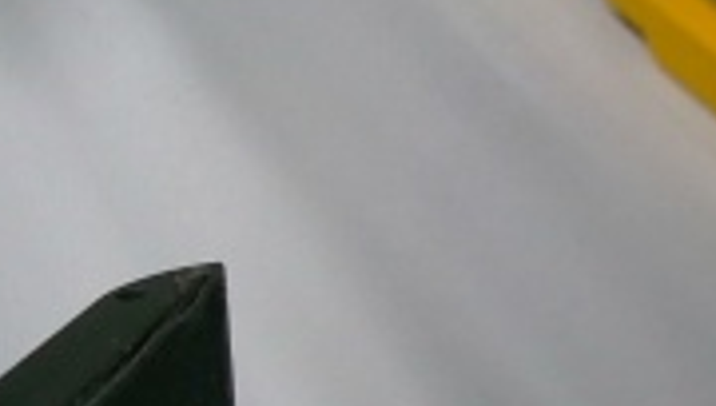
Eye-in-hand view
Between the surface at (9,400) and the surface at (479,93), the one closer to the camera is the surface at (9,400).
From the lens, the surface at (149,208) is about 261 millimetres away.
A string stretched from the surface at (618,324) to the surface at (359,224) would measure 77 millimetres.
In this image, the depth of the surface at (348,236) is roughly 246 millimetres.
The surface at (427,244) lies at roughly 240 millimetres from the camera.
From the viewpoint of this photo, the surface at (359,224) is 247 millimetres away.
